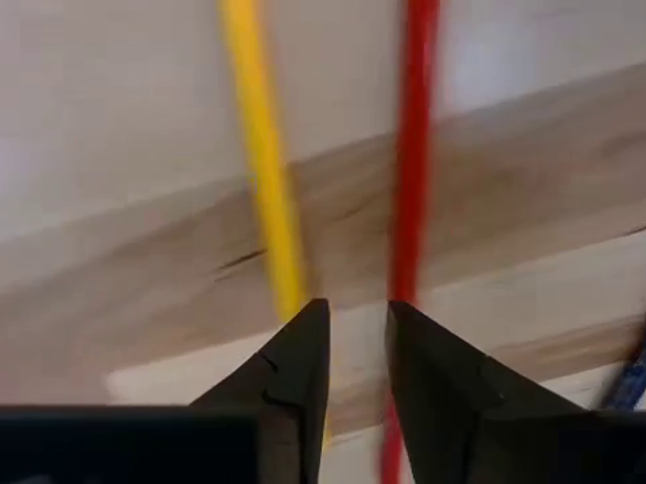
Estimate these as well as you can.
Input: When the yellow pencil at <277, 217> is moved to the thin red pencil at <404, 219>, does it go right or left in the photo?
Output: right
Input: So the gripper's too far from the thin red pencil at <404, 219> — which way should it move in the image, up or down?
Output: up
